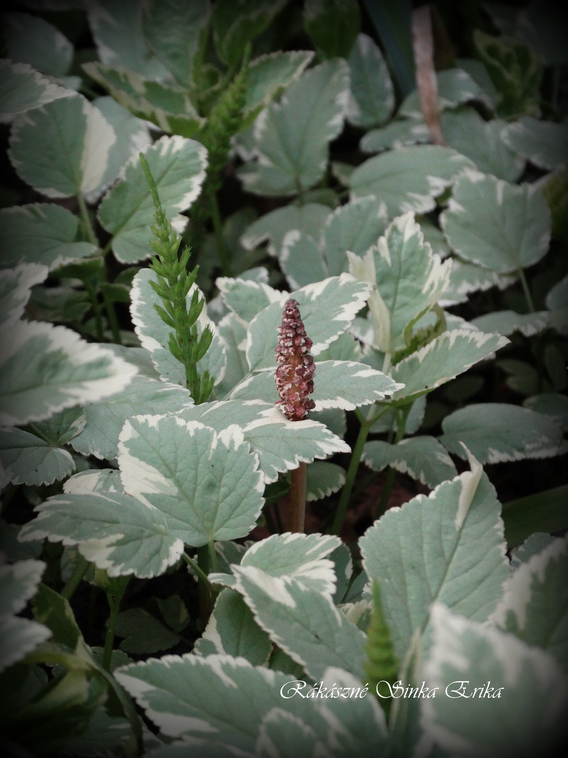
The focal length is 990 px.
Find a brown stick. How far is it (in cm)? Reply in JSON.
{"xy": [426, 70], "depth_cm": 40.9}
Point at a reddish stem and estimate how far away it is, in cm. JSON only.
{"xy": [297, 499], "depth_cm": 28.5}
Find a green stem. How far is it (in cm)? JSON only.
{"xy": [353, 466], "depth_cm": 30.9}
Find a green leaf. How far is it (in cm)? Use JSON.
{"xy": [438, 554], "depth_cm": 25.1}
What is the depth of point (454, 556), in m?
0.251
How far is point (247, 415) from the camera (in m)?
0.272
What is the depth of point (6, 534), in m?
0.285
